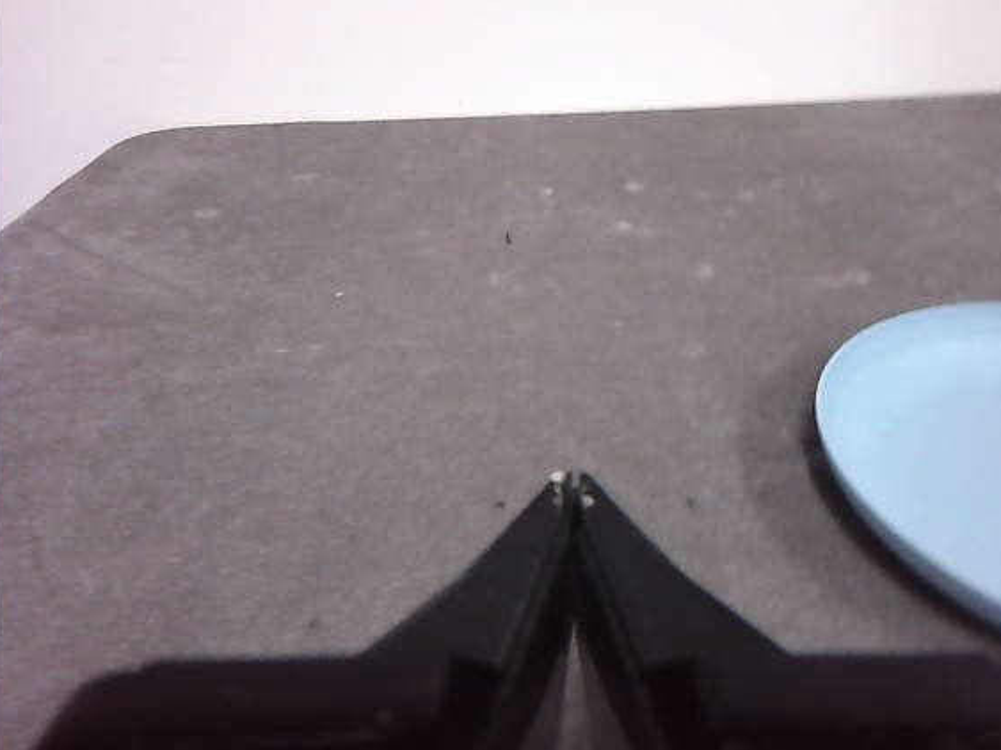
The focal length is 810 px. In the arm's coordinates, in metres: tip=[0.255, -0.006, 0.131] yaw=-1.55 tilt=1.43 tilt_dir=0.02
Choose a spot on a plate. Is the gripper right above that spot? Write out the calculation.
Plate: at (971, 418)
Going straight down, the gripper lands: below the picture
Error right in the picture ≈ 0.168 m
Error up in the picture ≈ 0.180 m
Picture right, in the arm's axes = (cos(yaw), sin(yaw)) = (cos(-1.55), sin(-1.55)) = (0.021, -1.000)
Picture up, in the arm's axes = (-sin(yaw), cos(yaw)) = (1.000, 0.021)
Move = error right × picture right + error up × picture up = 0.168 × (0.021, -1.000) + 0.180 × (1.000, 0.021) = (0.184, -0.164) m
New position = tip + move = (0.255, -0.006) + (0.184, -0.164) = (0.439, -0.170) m
Distance to move = √(0.184² + (-0.164)²) = 0.246 m
Lined up (within 0.02 m)? 0.246 ≥ 0.02, so no
